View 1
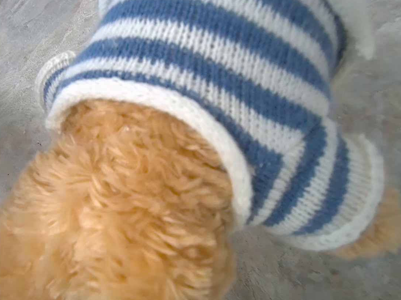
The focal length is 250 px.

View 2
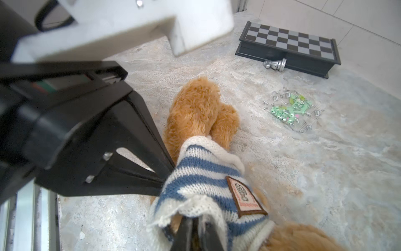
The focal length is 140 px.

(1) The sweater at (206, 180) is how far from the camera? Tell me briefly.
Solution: Somewhere near 9.2 cm.
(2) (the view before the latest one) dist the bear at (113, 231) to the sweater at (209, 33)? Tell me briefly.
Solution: About 6.1 cm, straight-line.
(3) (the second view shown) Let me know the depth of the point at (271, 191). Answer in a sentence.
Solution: It's 22.0 cm away.
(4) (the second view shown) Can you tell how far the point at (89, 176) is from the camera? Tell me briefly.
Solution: Close to 8.4 cm.
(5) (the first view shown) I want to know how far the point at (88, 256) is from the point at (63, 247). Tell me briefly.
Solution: Looks like 1.1 cm.
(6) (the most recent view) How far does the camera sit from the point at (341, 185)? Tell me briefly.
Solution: 22.8 cm.
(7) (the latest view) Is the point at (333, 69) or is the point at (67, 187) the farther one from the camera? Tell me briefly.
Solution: the point at (333, 69)
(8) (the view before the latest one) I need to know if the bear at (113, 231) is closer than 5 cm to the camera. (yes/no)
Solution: no
